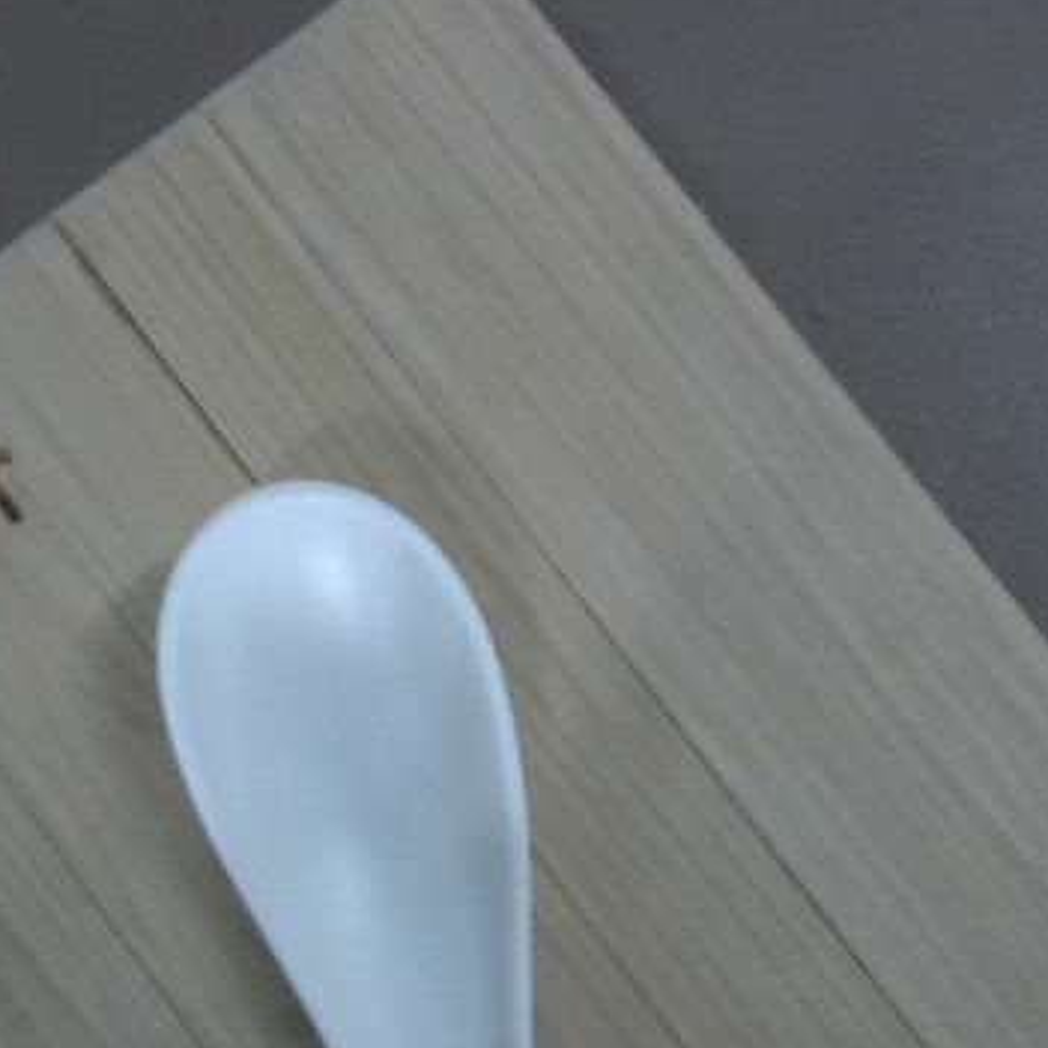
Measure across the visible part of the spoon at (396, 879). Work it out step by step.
Physical size ≈ 3.1 cm
Endpoints: (254, 920), (529, 841)
Size in pixels = √((529 − 254)² + (920 − 841)²) = 286 px
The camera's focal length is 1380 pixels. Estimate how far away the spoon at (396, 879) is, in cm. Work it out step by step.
Distance = focal length × physical size ÷ size in pixels = 1380 × 3.1 ÷ 286 = 15.0 cm
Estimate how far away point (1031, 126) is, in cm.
18.4
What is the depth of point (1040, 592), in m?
0.18
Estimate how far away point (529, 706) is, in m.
0.17
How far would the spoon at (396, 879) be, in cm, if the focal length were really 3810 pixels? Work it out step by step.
Distance = focal length × physical size ÷ size in pixels = 3810 × 3.1 ÷ 286 = 41.3 cm
